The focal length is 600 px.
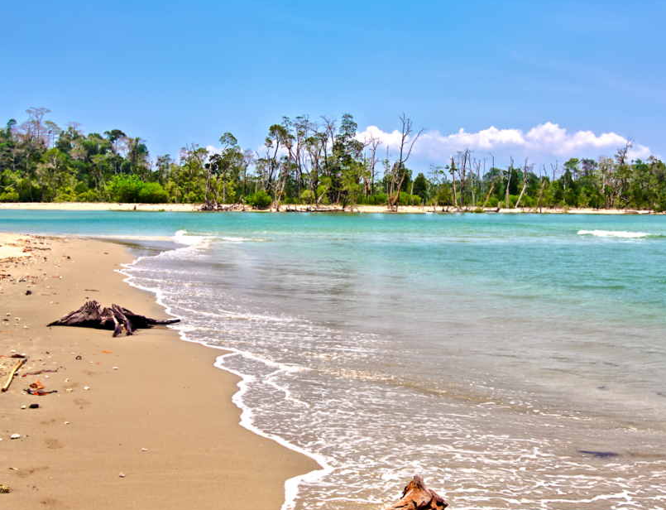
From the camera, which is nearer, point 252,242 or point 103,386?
point 103,386

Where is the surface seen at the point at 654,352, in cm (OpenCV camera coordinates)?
(485, 147, 888)

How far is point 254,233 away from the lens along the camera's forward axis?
41.1 metres

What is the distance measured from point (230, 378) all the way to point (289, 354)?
141 cm

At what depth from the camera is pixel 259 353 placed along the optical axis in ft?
27.1

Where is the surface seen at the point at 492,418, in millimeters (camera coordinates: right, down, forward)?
(1525, 1557, 5665)

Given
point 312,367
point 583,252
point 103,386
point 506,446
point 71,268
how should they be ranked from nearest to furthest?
point 506,446
point 103,386
point 312,367
point 71,268
point 583,252

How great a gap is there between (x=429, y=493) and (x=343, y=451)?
177 cm

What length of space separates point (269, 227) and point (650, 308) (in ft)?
134

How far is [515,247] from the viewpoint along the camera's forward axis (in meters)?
32.0

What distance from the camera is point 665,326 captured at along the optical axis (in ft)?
35.9

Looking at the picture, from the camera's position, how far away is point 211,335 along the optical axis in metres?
9.30

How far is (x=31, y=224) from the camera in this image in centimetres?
4481

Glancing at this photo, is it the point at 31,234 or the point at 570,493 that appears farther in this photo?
the point at 31,234

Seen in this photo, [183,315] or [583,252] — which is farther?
[583,252]

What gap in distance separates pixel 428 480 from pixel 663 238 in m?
45.0

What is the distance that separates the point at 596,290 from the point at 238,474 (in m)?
13.7

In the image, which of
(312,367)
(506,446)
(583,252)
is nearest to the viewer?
(506,446)

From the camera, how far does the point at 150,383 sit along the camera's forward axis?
650 centimetres

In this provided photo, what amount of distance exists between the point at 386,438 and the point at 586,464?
5.22 ft

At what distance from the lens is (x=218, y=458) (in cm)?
457

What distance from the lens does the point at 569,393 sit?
21.6ft

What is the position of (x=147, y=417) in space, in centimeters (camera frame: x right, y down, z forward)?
(-165, 145, 539)
